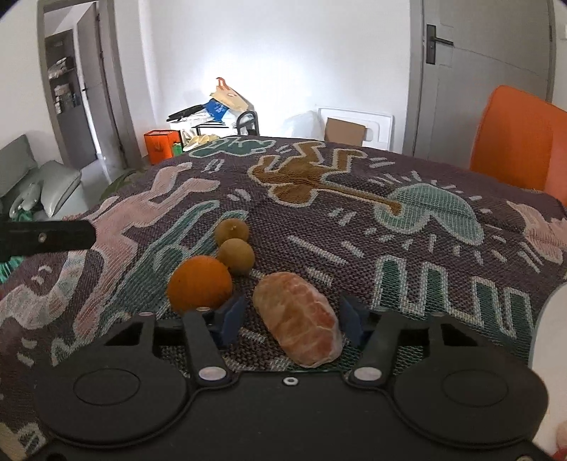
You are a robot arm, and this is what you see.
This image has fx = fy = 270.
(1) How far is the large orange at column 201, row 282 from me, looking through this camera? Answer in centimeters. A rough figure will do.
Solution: 15 centimeters
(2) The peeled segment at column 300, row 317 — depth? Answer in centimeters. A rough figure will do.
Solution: 14 centimeters
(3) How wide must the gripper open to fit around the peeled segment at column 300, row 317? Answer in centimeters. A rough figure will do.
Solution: 4 centimeters
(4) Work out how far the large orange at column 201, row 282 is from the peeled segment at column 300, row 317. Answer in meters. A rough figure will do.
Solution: 0.06 meters
